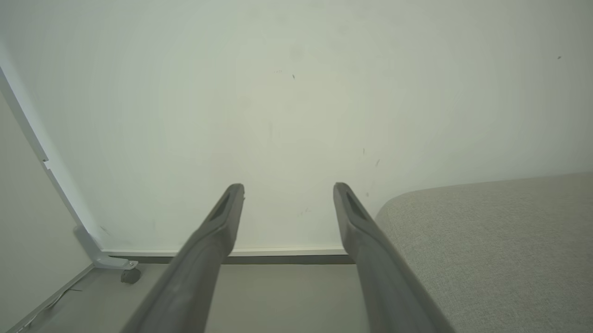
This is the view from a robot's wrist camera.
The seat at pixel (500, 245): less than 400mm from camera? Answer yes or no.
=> yes
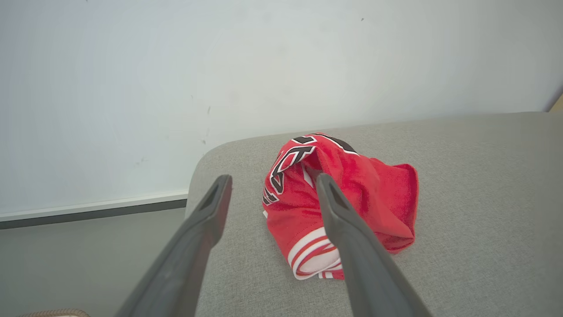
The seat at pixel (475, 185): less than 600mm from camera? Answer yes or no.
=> yes
